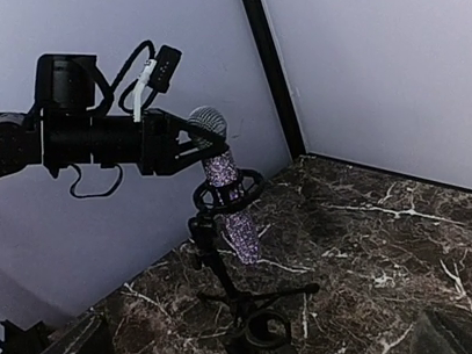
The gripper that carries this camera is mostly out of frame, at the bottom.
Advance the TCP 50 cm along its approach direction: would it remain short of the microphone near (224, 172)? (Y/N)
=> N
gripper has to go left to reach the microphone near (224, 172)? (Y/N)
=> Y
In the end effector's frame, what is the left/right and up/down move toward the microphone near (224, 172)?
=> 5.1 cm left and 16.7 cm down
